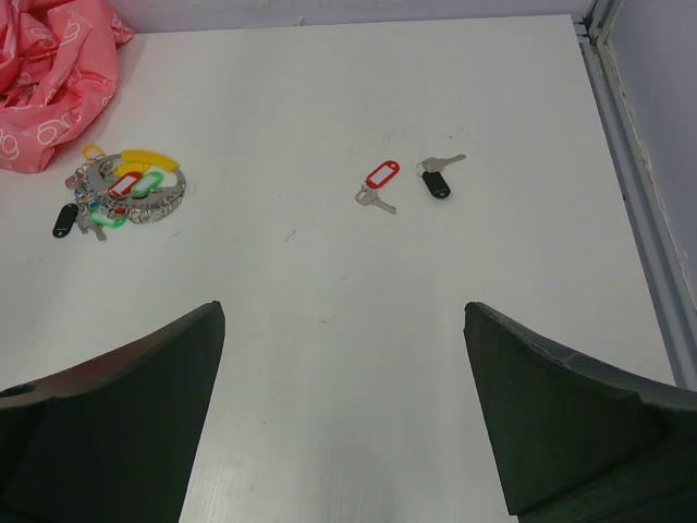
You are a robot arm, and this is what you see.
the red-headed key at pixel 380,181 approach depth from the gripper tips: 0.31 meters
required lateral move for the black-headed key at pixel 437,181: right
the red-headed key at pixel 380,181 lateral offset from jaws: 0.04 meters right
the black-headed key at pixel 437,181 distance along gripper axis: 0.30 meters
